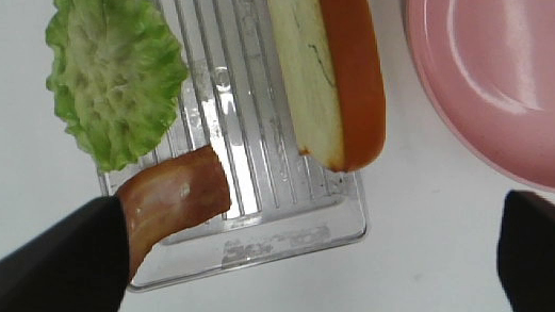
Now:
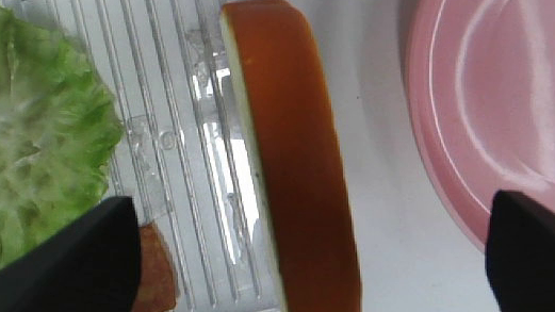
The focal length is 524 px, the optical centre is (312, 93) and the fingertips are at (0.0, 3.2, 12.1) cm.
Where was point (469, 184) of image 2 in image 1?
[461, 105]
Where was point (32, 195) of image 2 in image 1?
[123, 114]
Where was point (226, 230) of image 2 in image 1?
[268, 148]
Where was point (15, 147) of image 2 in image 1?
[111, 77]
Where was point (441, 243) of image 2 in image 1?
[441, 156]
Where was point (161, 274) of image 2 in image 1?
[219, 183]
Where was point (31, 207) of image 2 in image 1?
[124, 122]
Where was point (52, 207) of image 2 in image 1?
[137, 126]
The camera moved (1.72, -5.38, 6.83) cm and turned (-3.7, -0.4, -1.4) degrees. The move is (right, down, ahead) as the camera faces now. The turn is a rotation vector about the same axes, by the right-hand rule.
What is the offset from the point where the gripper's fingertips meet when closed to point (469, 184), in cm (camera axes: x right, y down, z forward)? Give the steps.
Match in image 1: (461, 105)
Lens distortion: small
With the camera's turn undone = (461, 105) rotated by (3.7, 0.4, 1.4) degrees = (465, 75)
Disparity in y = 75 - 184 = -109 px
Pixels from centre = 75 - 93 = -18 px
Depth = (focal length * move down - pixels from centre * move ahead) / disparity = (524 * (-5.38) - (-18) * 6.83) / (-109) = (-2819.12 - (-122.94)) / (-109) = -2696.18 / (-109) = 24.7 cm
Right of the camera = (x - centre x) * depth / focal length = (469 - 312) * 24.7 / 524 = 7.4 cm
Down from the camera = (y - centre y) * depth / focal length = (184 - 93) * 24.7 / 524 = 4.3 cm
Offset = (right, down, depth) - fingertips = (7.4, 4.3, 24.7) - (0.0, 3.2, 12.1) = (7.4, 1.1, 12.6) cm
Would the fingertips close on that exact spot? no
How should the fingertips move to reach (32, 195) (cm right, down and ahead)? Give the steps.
Match in image 1: (123, 114)
Lens distortion: small
With the camera's turn undone = (123, 114) rotated by (3.7, 0.4, 1.4) degrees = (127, 76)
Disparity in y = 76 - 195 = -119 px
Pixels from centre = 76 - 93 = -17 px
Depth = (focal length * move down - pixels from centre * move ahead) / disparity = (524 * (-5.38) - (-17) * 6.83) / (-119) = (-2819.12 - (-116.11)) / (-119) = -2703.01 / (-119) = 22.7 cm
Right of the camera = (x - centre x) * depth / focal length = (32 - 312) * 22.7 / 524 = -12.1 cm
Down from the camera = (y - centre y) * depth / focal length = (195 - 93) * 22.7 / 524 = 4.4 cm
Offset = (right, down, depth) - fingertips = (-12.1, 4.4, 22.7) - (0.0, 3.2, 12.1) = (-12.1, 1.2, 10.6) cm
Would the fingertips close on that exact spot? no
